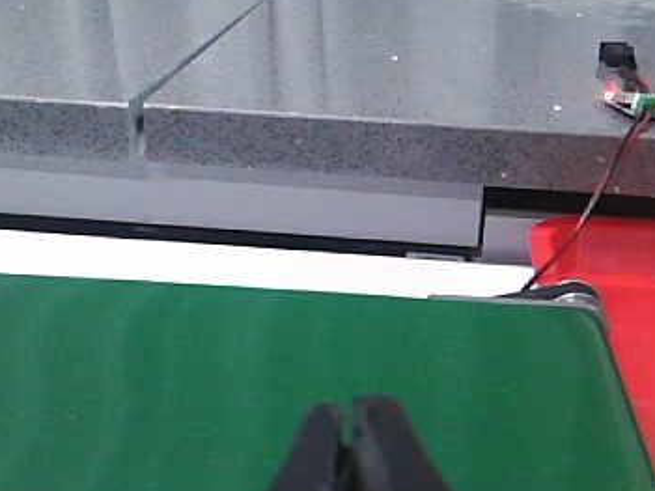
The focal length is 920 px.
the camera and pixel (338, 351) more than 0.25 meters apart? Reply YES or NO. YES
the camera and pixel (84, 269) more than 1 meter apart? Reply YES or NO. NO
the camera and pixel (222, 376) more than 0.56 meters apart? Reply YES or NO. NO
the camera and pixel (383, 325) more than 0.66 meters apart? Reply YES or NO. NO
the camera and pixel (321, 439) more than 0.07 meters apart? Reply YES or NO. YES
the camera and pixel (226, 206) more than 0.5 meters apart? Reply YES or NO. YES
